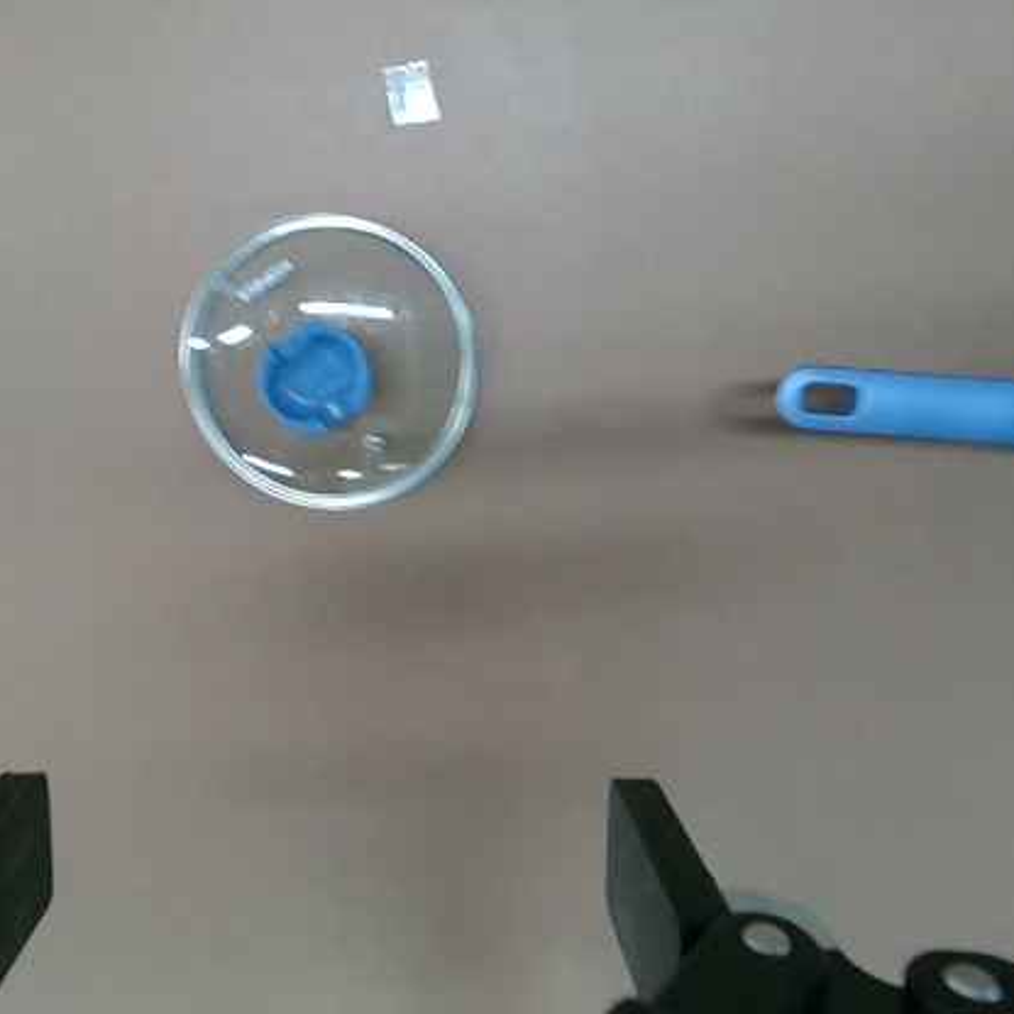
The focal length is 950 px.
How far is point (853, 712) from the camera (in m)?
0.562
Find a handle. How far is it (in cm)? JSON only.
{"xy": [949, 406], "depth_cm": 43.2}
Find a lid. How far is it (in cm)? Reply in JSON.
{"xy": [328, 362], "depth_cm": 50.7}
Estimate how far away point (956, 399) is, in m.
0.432
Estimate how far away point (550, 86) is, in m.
0.505
